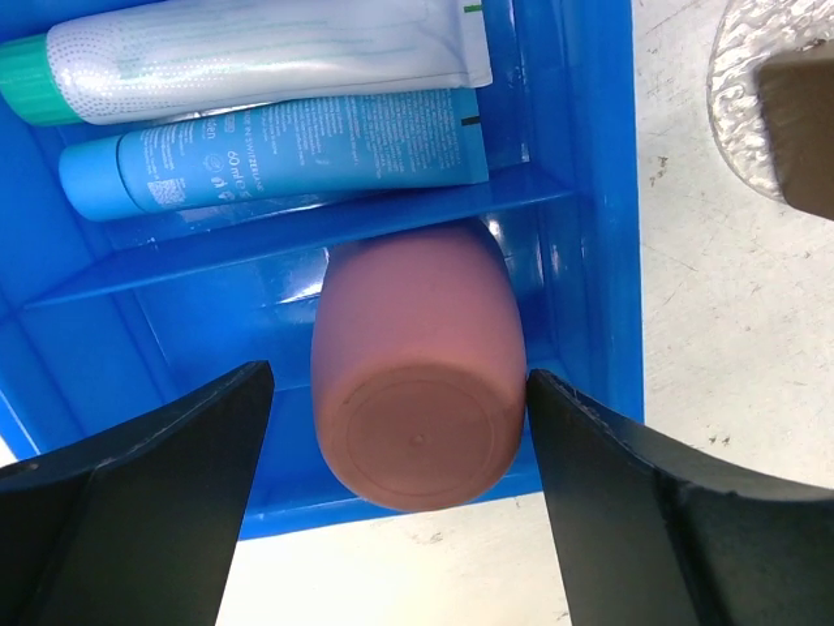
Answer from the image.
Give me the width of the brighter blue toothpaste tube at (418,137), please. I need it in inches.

1.2 inches

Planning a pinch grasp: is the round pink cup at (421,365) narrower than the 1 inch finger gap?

No

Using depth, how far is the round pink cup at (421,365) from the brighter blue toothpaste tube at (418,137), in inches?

3.8 inches

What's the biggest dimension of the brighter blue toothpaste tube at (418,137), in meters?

0.148 meters

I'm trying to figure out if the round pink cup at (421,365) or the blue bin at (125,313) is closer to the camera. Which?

The round pink cup

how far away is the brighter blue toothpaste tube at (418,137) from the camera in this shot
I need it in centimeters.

18.3 centimeters

